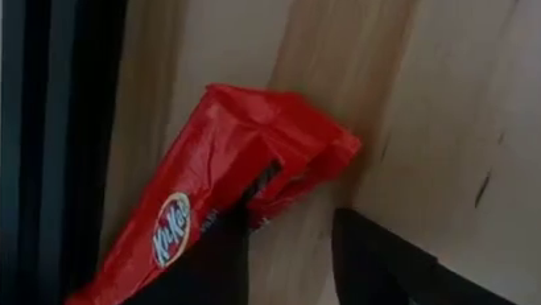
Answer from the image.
What depth does the camera see the red candy at pixel (214,198) at in centimeters? Reply in plain English. -> I'd say 9 centimeters.
Tell me how far into the scene the dark frame rail at pixel (63,111) sits, measured from the camera. Report lengths in centimeters. Reply in plain English. -> I'd say 9 centimeters.
Tell me the distance from the viewpoint to the point at (387,303). Report lengths in centimeters. Reply in plain English. -> Close to 7 centimeters.
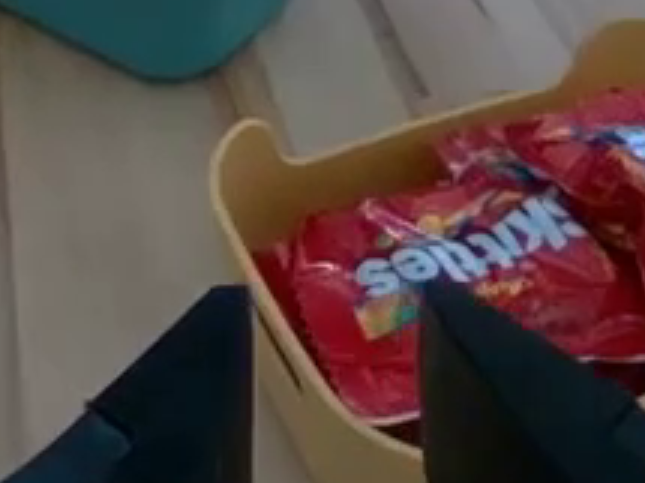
What depth does the camera see the point at (514,265) at in centimeters? Reply in plain English. -> I'd say 22 centimeters.
Tell me how far into the scene the yellow bowl at pixel (265,187) sits, measured from the camera. Report lengths in centimeters. Reply in plain English. -> I'd say 25 centimeters.
Tell me the distance from the viewpoint to the point at (145,73). Report lengths in centimeters. Reply in plain English. -> Close to 33 centimeters.
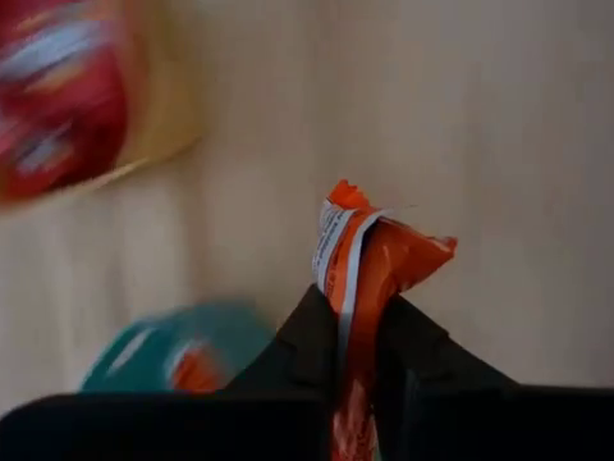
What depth does the camera see the orange candy at pixel (371,266) at in centimeters? Reply in plain English. -> I'd say 9 centimeters.
Tell me how far into the scene the point at (513,377) sits, measured from the camera. Report lengths in centimeters. Reply in plain English. -> I'd say 19 centimeters.
Tell me the distance from the viewpoint to the point at (76,126). Report lengths in centimeters. Reply in plain English. -> Close to 19 centimeters.
